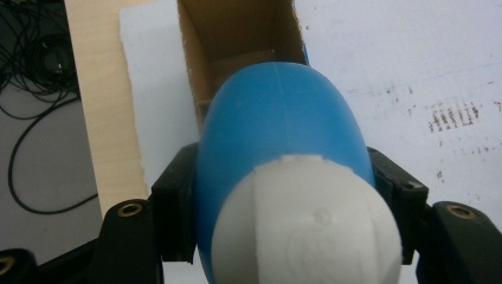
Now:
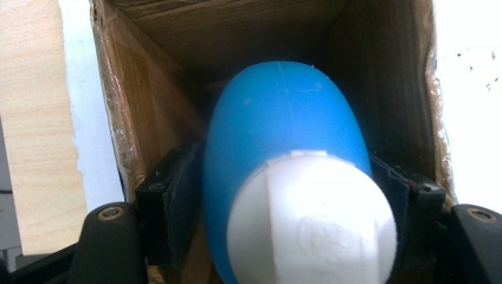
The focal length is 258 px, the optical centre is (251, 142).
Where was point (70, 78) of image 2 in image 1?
[137, 122]
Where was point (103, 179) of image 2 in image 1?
hidden
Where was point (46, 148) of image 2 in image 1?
[121, 169]
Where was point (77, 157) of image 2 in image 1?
[142, 174]
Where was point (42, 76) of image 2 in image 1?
[117, 121]
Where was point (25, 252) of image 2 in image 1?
hidden
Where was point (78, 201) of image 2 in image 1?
hidden
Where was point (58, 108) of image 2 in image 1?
[128, 142]
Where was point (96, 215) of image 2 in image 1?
on the gripper
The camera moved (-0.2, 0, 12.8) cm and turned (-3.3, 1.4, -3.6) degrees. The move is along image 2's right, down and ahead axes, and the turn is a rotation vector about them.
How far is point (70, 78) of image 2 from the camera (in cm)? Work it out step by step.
Same point in image 1: (137, 122)
Lens distortion: small
With the camera's turn undone = (137, 122) rotated by (3.3, -1.4, 3.6) degrees = (131, 99)
Parallax in x = 131 - 70 = 61 px
Pixels from centre = 131 - 251 = -120 px
Depth = (focal length * move right - pixels from centre * move ahead) / parallax = (258 * (-0.2) - (-120) * 12.8) / 61 = (-51.6 - (-1536)) / 61 = 1484.4 / 61 = 24.3 cm
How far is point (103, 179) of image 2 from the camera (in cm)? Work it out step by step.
Same point in image 1: hidden, so can't triangulate
Depth: about 24.6 cm
